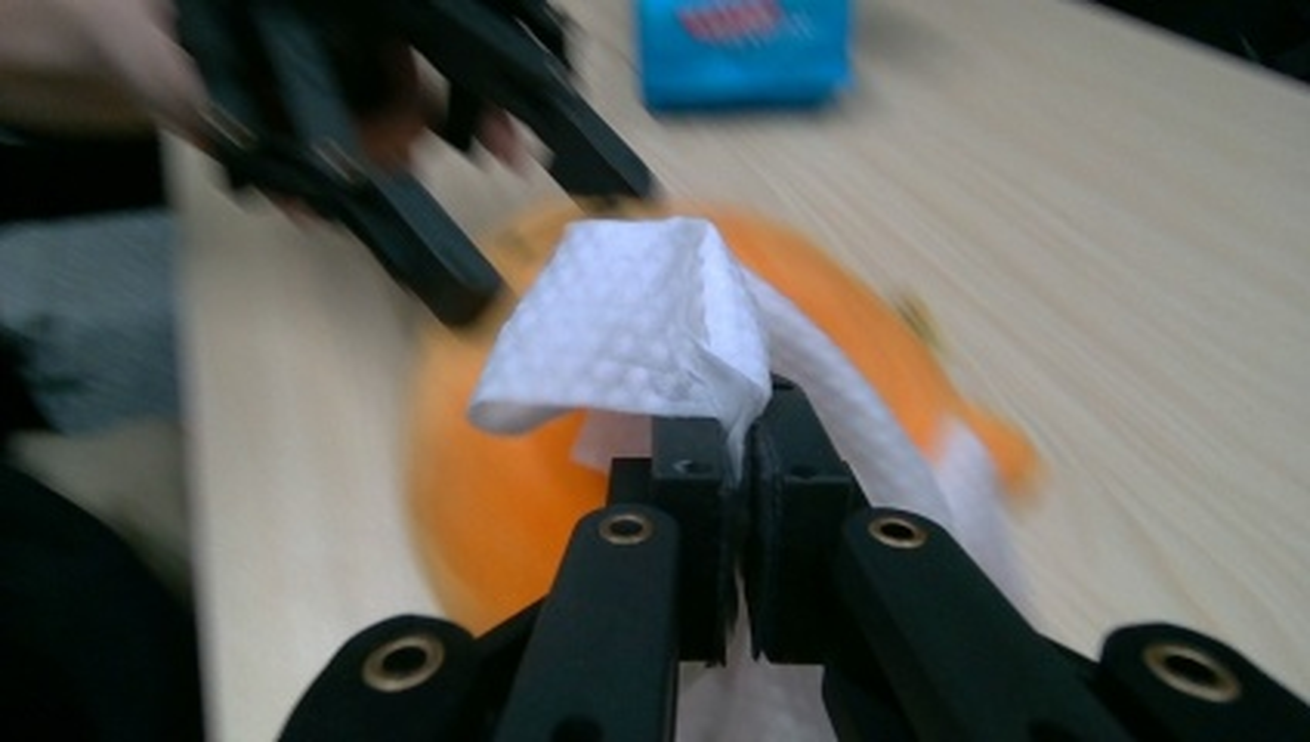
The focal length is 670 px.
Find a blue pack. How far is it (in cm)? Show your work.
Pixel: (733, 54)
Opposite edges: (641, 54), (848, 54)
Span in pixels = 848 - 641 = 207 px
True span ~ 10.7 cm
Distance from the camera = focal length * true span / span in pixels = 670 * 10.7 / 207 = 34.6 cm
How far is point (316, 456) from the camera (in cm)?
22.2
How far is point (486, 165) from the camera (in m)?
0.341
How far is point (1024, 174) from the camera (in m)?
0.332
